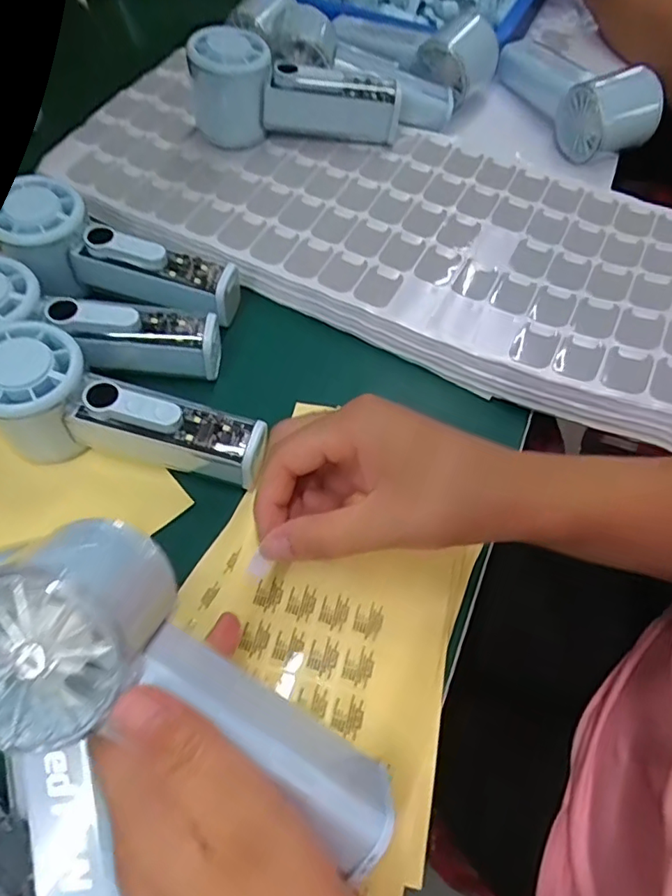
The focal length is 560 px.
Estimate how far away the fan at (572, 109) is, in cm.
46.7
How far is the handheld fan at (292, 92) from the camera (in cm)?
41.0
